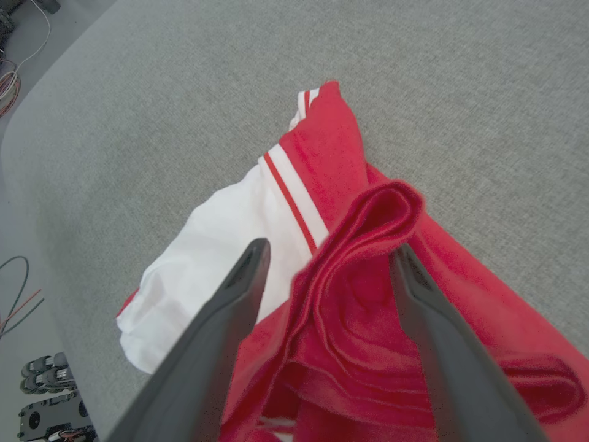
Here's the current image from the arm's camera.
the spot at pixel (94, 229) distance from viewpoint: 26 cm
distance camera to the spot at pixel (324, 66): 21 cm
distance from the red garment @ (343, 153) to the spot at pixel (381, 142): 4 cm
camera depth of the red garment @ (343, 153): 15 cm
